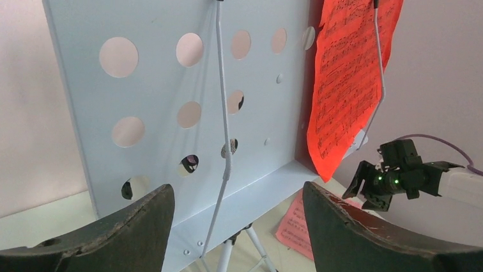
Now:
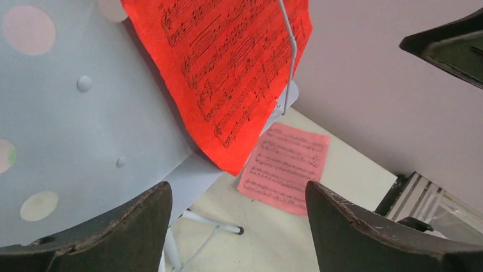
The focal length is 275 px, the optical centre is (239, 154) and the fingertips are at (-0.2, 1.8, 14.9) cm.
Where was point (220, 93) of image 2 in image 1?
[327, 116]
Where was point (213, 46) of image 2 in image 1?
[334, 82]
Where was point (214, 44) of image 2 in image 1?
[335, 81]
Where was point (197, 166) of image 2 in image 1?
[296, 168]
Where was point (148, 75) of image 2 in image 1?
[301, 88]
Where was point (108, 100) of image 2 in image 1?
[281, 94]
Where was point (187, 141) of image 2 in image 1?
[296, 148]
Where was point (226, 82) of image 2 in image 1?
[331, 110]
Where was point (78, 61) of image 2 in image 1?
[284, 64]
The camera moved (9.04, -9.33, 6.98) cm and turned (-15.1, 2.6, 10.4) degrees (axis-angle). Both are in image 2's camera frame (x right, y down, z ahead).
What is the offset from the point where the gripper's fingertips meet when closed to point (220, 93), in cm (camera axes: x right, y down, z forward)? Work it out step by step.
Match in image 1: (327, 116)
Lens distortion: small
Without the rotation = (327, 116) rotated by (15.1, -2.6, -10.4) degrees = (304, 23)
Parallax in x = 304 - 220 = 84 px
Pixels from centre = 304 - 239 = 65 px
Depth = (focal length * move right - pixels from centre * move ahead) / parallax = (275 * 9.04 - 65 * 6.98) / 84 = (2486 - 453.7) / 84 = 2032.3 / 84 = 24.2 cm
Right of the camera = (x - centre x) * depth / focal length = (220 - 239) * 24.2 / 275 = -1.7 cm
Down from the camera = (y - centre y) * depth / focal length = (93 - 154) * 24.2 / 275 = -5.4 cm
Offset = (right, down, depth) - fingertips = (-1.7, -5.4, 24.2) - (-0.2, 1.8, 14.9) = (-1.5, -7.2, 9.3) cm
Between the fingers? no
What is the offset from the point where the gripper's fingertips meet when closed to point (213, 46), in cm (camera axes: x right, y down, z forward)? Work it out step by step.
Match in image 1: (334, 82)
Lens distortion: small
Without the rotation = (334, 82) rotated by (15.1, -2.6, -10.4) degrees = (308, -19)
Parallax in x = 308 - 213 = 95 px
Pixels from centre = 308 - 239 = 69 px
Depth = (focal length * move right - pixels from centre * move ahead) / parallax = (275 * 9.04 - 69 * 6.98) / 95 = (2486 - 481.62) / 95 = 2004.38 / 95 = 21.1 cm
Right of the camera = (x - centre x) * depth / focal length = (213 - 239) * 21.1 / 275 = -2.0 cm
Down from the camera = (y - centre y) * depth / focal length = (46 - 154) * 21.1 / 275 = -8.3 cm
Offset = (right, down, depth) - fingertips = (-2.0, -8.3, 21.1) - (-0.2, 1.8, 14.9) = (-1.8, -10.1, 6.2) cm
Between the fingers? no
